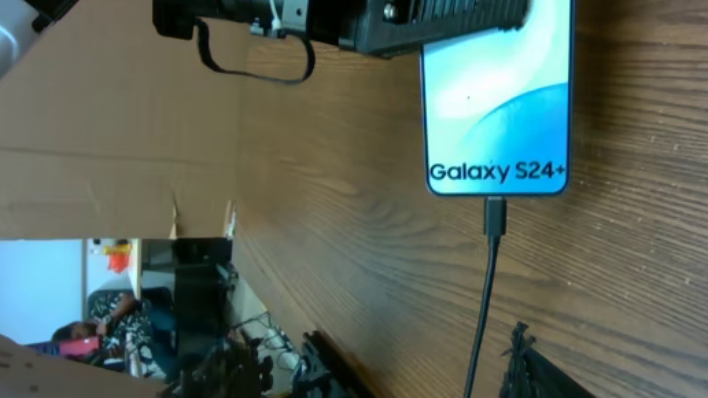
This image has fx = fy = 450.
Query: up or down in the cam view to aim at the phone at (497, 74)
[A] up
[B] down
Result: A
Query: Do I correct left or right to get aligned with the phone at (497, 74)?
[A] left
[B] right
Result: B
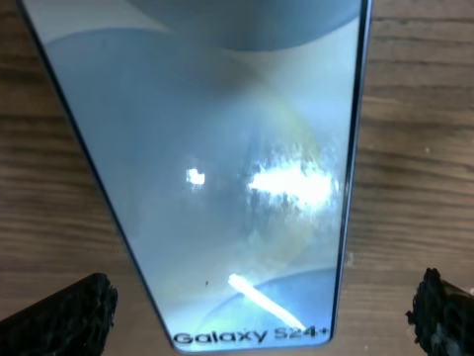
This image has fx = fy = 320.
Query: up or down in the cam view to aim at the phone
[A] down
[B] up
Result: B
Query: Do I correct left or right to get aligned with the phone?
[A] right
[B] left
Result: B
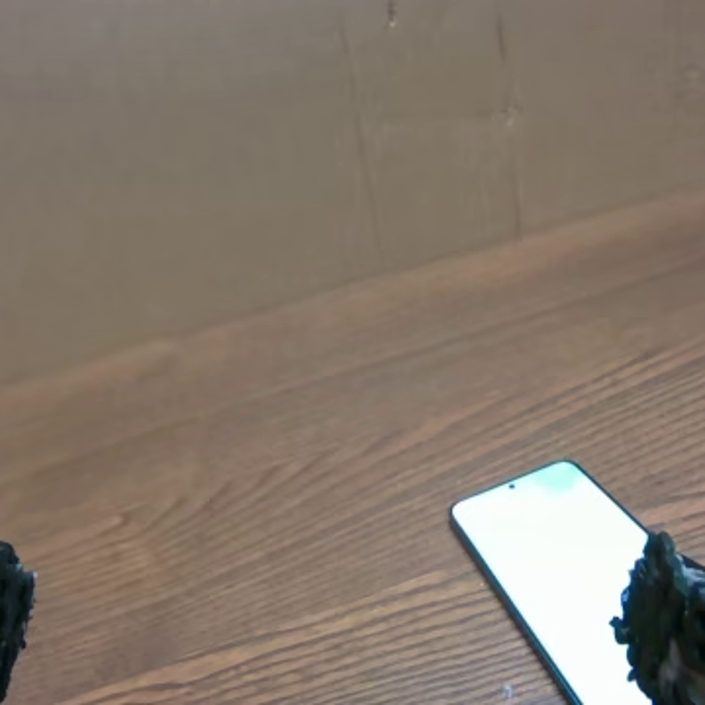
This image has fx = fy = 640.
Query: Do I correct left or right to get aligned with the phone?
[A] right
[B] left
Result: A
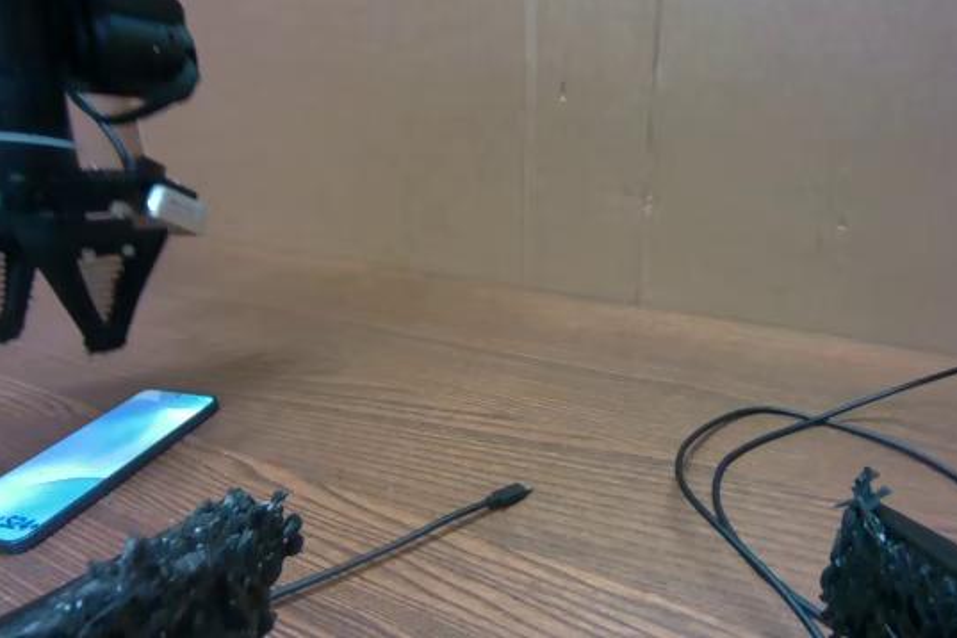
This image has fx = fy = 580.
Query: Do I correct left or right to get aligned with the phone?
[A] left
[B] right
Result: A
